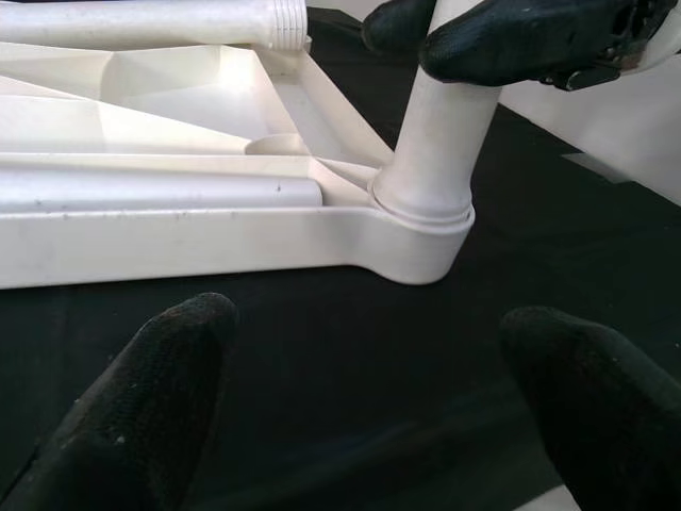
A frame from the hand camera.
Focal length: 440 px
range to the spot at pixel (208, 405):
8 centimeters
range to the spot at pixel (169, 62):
36 centimeters
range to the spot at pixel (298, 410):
17 centimeters
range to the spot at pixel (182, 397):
7 centimeters
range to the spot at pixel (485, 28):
14 centimeters
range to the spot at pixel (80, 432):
6 centimeters
